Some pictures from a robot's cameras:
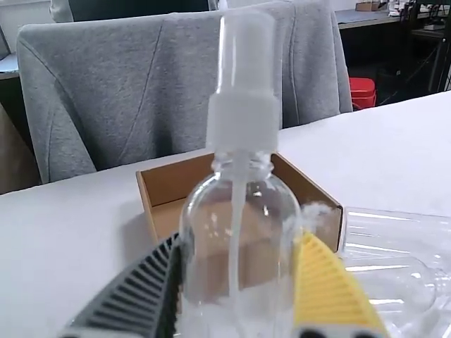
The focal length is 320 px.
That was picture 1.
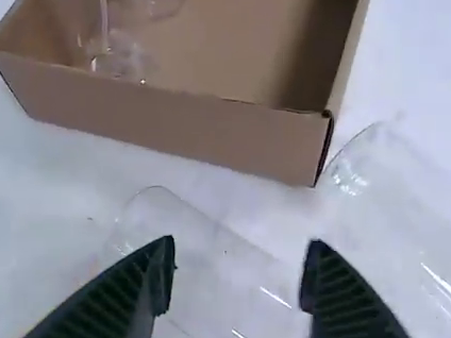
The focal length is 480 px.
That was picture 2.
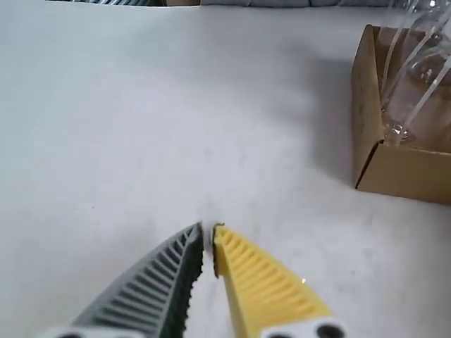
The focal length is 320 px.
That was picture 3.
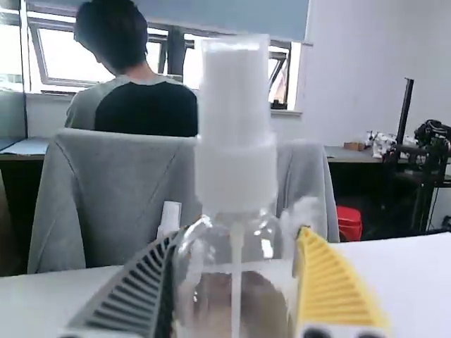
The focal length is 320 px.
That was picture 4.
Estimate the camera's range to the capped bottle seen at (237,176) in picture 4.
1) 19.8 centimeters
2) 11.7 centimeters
2
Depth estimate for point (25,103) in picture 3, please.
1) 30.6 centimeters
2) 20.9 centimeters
1
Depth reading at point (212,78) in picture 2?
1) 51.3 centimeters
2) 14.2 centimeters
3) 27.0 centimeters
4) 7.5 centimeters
3
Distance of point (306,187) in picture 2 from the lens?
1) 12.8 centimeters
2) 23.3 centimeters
2
